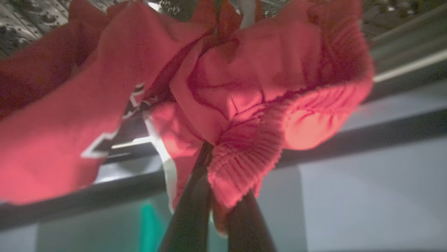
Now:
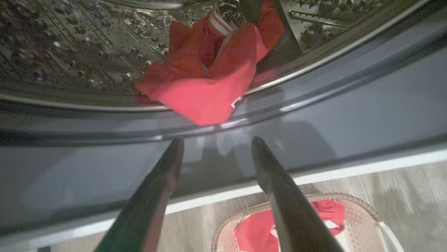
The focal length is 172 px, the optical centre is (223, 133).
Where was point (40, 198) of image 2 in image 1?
out of view
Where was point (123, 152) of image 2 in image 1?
out of view
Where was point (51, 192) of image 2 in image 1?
out of view
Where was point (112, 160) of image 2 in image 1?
out of view
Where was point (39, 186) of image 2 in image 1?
out of view
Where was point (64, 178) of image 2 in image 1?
out of view
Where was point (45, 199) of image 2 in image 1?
out of view
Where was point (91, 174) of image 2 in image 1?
out of view
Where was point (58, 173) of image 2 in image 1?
out of view
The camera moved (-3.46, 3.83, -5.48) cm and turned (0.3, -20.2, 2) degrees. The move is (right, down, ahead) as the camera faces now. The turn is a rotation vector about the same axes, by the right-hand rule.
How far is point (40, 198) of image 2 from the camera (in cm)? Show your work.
Match in image 1: out of view, so can't triangulate
Depth by eye: about 12.5 cm
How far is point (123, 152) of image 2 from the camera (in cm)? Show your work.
Match in image 1: out of view, so can't triangulate
Depth by eye: about 16.6 cm
